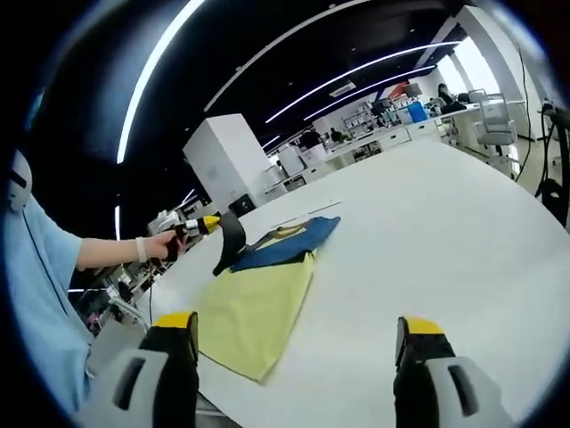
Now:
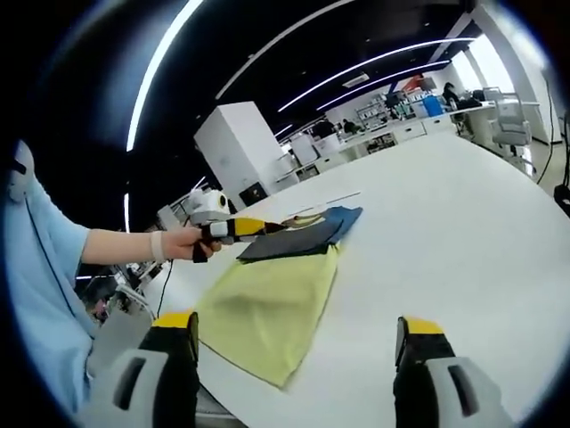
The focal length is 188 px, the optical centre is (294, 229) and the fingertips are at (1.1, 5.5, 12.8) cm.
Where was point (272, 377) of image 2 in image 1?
[251, 373]
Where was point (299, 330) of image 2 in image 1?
[277, 331]
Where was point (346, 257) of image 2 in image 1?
[322, 264]
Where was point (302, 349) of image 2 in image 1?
[279, 347]
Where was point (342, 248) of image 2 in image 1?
[318, 255]
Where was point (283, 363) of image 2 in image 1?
[261, 360]
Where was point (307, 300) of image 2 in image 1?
[284, 304]
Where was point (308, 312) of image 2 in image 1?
[285, 315]
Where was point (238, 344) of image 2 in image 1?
[222, 345]
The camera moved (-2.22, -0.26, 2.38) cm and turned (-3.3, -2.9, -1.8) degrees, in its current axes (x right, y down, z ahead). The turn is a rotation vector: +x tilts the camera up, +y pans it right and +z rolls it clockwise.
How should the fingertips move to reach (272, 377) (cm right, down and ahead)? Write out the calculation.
Same point in image 1: (251, 373)
Lens distortion: large, but it has little effect on this depth
With the camera's turn undone = (251, 373) rotated by (3.3, 2.9, 1.8) degrees = (258, 354)
Shift in y = 354 - 377 = -23 px
Pixels from centre = 354 - 229 = 125 px
Depth = (focal length * move down - pixels from centre * move ahead) / shift = (188 * (-0.26) - 125 * 2.38) / (-23) = (-48.88 - 297.5) / (-23) = -346.38 / (-23) = 15.1 cm
Right of the camera ~ -2.4 cm
Down from the camera ~ 15.5 cm
From the fingertips = (right, down, depth) - fingertips = (-2.4, 15.5, 15.1) - (1.1, 5.5, 12.8) = (-3.5, 10.0, 2.3) cm
Is that point where the fingertips would close? no
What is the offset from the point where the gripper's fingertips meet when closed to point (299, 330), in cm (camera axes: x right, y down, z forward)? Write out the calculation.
Same point in image 1: (277, 331)
Lens distortion: too large to triangulate
Depth by eye ~ 20.8 cm
Right of the camera ~ 0.6 cm
Down from the camera ~ 12.4 cm
From the fingertips = (right, down, depth) - fingertips = (0.6, 12.4, 20.8) - (1.1, 5.5, 12.8) = (-0.5, 6.9, 8.0) cm
Is that point where the fingertips would close? no
